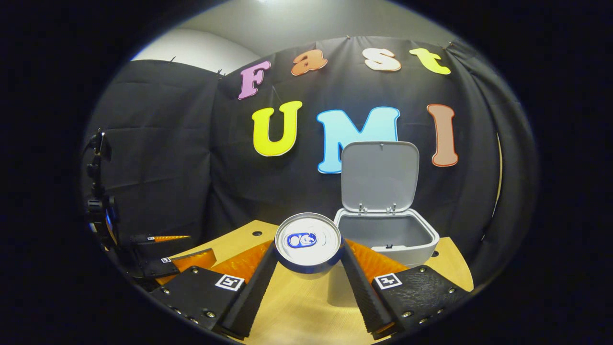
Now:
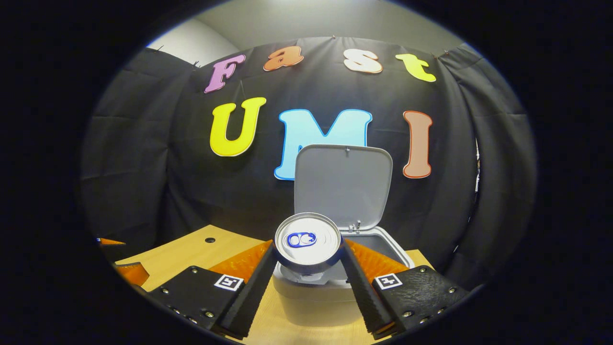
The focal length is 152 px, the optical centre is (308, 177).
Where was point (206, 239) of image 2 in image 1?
[253, 233]
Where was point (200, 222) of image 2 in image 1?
[245, 218]
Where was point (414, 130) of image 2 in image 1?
[439, 122]
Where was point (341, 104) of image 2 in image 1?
[370, 102]
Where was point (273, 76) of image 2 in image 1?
[303, 80]
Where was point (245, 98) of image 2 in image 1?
[282, 102]
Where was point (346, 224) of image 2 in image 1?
[383, 207]
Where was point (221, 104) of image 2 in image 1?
[259, 109]
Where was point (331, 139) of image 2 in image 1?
[366, 135]
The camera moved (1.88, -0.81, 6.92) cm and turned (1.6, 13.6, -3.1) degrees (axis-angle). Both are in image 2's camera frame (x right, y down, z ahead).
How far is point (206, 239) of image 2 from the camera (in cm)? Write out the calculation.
Same point in image 1: (253, 233)
Lens distortion: too large to triangulate
Depth by eye ≈ 54.3 cm
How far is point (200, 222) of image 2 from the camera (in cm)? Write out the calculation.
Same point in image 1: (245, 218)
Lens distortion: too large to triangulate
Depth by eye ≈ 64.6 cm
